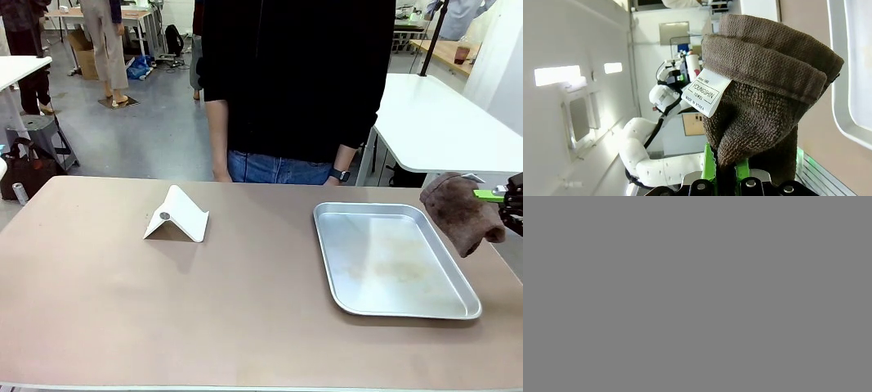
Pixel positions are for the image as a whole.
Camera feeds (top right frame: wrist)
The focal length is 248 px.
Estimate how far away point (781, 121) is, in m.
0.112
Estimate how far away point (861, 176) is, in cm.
34.7
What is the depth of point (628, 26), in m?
5.592
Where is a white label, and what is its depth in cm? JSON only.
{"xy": [706, 93], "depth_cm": 12.1}
